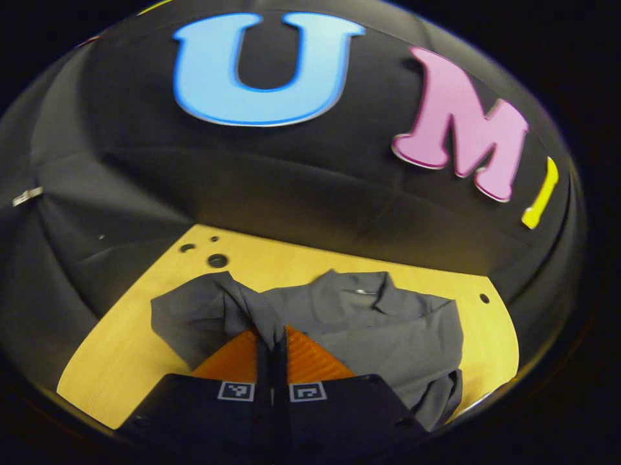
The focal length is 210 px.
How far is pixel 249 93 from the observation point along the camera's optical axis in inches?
9.97

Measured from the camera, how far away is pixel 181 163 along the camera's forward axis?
35.9cm

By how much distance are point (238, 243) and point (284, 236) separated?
12.6 centimetres

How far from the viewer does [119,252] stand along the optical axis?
42.0cm

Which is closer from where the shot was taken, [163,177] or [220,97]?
[220,97]

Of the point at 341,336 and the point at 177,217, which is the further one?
the point at 177,217

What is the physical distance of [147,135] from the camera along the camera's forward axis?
0.29 metres

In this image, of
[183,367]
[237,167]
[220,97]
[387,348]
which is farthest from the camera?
[237,167]

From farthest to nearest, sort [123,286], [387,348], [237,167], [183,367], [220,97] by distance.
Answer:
[123,286] → [237,167] → [387,348] → [220,97] → [183,367]

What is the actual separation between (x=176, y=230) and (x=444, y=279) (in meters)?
0.84

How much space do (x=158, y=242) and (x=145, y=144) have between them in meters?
0.35

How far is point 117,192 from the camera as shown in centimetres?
36.6

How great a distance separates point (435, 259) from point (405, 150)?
37.9cm

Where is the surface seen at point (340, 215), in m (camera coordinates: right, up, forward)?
(0.065, 0.041, 0.440)

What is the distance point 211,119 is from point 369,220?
1.279 feet

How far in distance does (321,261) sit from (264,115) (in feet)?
1.29

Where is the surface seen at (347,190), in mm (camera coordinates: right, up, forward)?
(73, 92, 387)

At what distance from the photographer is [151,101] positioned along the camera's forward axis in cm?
23.7

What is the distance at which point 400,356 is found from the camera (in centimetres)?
28.8

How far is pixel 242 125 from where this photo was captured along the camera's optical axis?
0.30 metres

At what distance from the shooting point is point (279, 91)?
0.830ft

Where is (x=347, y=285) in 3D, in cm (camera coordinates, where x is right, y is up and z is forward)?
(8.3, -12.7, 43.0)
